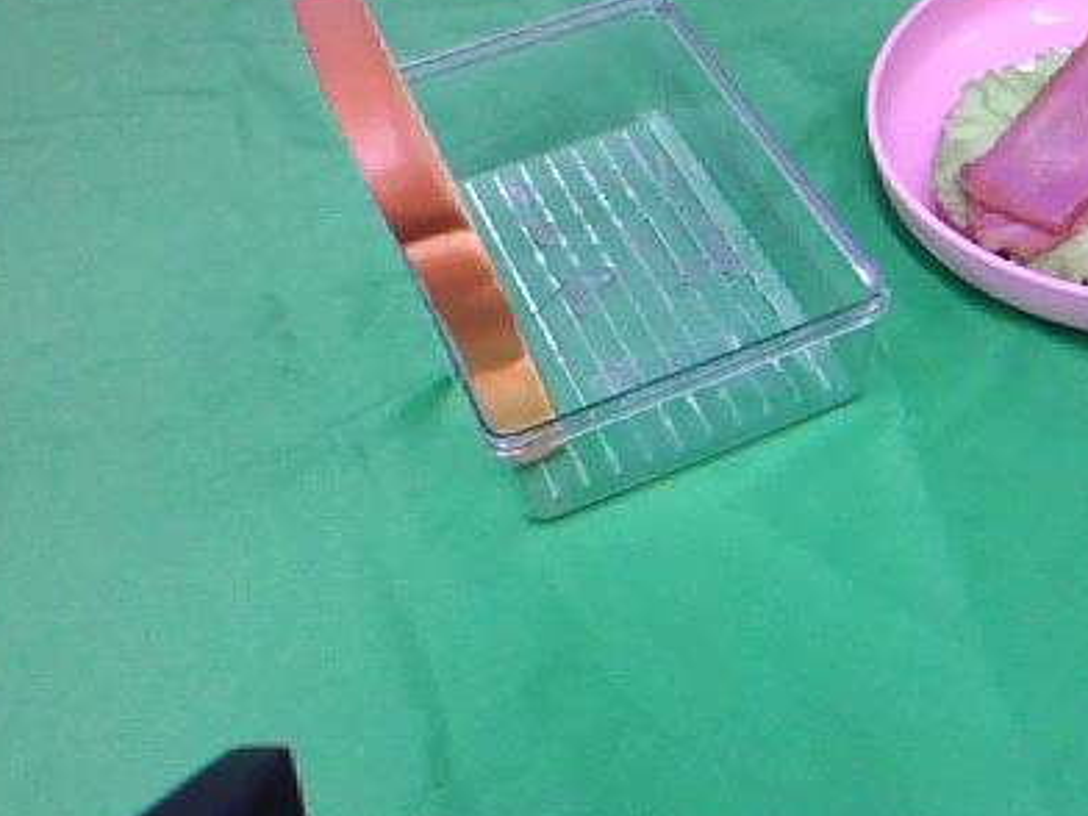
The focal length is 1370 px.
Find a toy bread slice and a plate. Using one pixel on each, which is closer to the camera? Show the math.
Toy bread slice: pixel (401, 162), depth ≈ 36.2 cm
Plate: pixel (1031, 1), depth ≈ 55.9 cm
Compare the depths: 36.2 < 55.9
Closer: toy bread slice
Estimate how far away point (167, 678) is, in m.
0.412
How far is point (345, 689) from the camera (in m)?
0.406
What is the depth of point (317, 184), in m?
0.545
